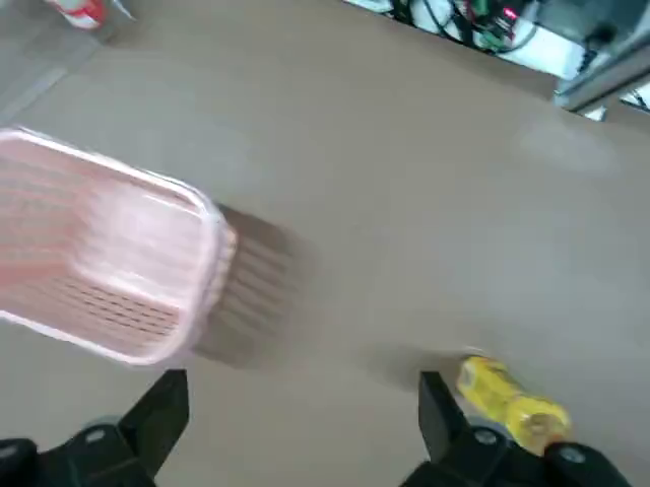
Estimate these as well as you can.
gripper cam: up or down to line up with the drink at (508, 401)?
Down.

Left or right of the gripper: the drink at (508, 401)?
Right.

Along the approach direction, how far is the drink at (508, 401) past the fingertips? Round it. Don't use digits.
Twenty-four centimetres.

